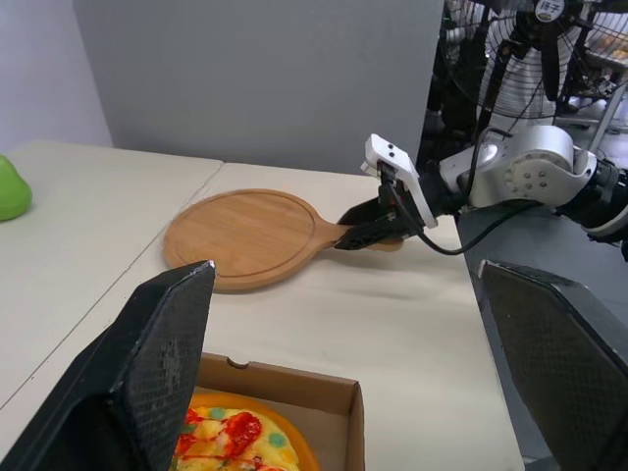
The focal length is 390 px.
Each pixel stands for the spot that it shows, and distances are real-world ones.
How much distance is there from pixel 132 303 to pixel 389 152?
34.1cm

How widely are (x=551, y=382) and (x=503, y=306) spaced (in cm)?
2.2

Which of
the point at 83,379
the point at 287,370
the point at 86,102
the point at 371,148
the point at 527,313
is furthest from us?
the point at 86,102

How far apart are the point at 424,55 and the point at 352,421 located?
56.3cm

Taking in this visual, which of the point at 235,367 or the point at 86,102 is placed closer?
the point at 235,367

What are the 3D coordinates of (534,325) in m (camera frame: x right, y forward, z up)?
(0.045, 0.079, -0.018)

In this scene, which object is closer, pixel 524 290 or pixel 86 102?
pixel 524 290

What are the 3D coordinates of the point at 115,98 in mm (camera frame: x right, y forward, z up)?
(-394, 757, 272)

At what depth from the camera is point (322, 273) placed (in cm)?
45.2

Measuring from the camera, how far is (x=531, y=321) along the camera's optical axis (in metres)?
0.080

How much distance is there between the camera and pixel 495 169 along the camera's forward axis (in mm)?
352

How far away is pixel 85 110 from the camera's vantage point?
794 millimetres

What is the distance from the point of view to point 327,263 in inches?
18.38

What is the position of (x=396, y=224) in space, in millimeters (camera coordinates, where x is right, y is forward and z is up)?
(84, 401, 13)

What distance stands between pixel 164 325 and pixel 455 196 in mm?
367

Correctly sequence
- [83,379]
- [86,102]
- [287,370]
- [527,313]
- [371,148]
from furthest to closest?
[86,102] > [371,148] > [287,370] > [527,313] > [83,379]

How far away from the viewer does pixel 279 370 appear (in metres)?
0.282

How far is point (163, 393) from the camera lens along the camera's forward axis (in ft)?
0.223

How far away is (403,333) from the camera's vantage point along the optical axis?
0.378 meters

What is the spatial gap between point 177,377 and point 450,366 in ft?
1.070

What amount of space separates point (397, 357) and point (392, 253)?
0.161m

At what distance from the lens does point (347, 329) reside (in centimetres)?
38.0

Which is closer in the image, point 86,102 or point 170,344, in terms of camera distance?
point 170,344
